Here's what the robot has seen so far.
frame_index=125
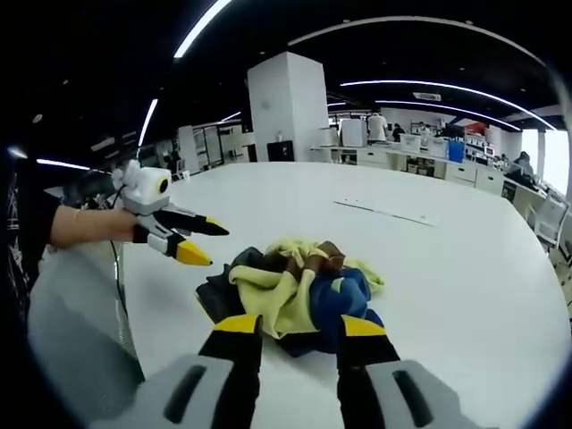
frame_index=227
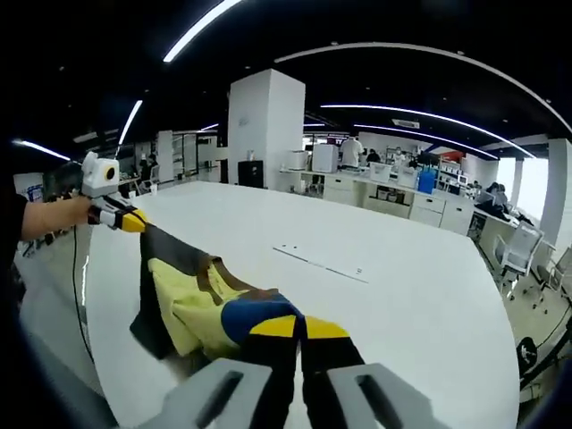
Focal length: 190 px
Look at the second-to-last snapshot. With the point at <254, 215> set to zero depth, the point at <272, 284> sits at -310mm.
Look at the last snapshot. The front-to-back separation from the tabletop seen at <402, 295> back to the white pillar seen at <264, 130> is 2191mm.
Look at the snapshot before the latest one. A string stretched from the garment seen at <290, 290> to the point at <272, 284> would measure 26mm.
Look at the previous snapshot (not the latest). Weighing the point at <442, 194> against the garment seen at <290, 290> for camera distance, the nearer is the garment seen at <290, 290>.
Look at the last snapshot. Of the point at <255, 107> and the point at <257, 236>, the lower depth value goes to the point at <257, 236>.
